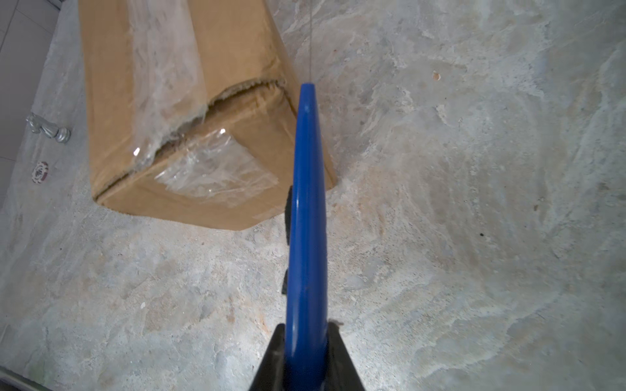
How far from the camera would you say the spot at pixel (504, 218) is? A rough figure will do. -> 197 mm
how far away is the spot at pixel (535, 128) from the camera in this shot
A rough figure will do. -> 202 mm
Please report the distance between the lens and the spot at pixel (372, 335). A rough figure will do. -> 212 mm
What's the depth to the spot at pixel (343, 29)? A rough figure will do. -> 280 mm
